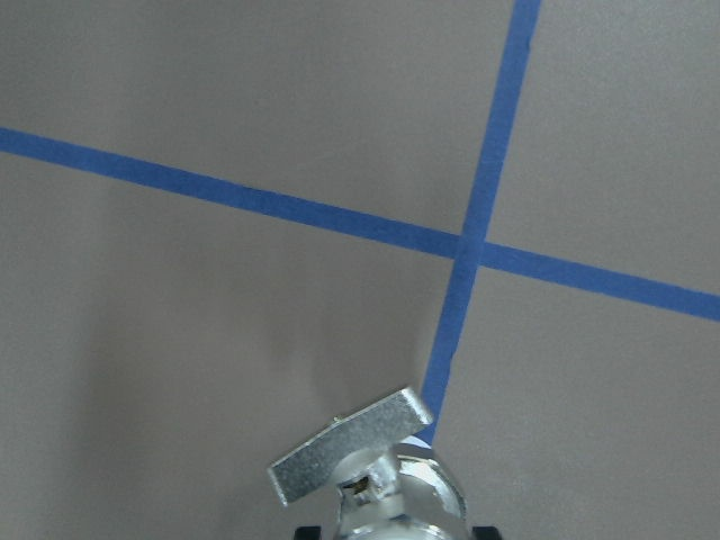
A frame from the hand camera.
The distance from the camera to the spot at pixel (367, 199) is 211 mm.
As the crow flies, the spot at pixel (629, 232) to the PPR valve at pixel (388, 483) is 133 mm.
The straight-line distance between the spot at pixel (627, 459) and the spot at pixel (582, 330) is 57 mm.
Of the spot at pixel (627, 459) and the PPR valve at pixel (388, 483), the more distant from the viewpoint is the spot at pixel (627, 459).
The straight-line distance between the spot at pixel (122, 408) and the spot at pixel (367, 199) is 140 mm.
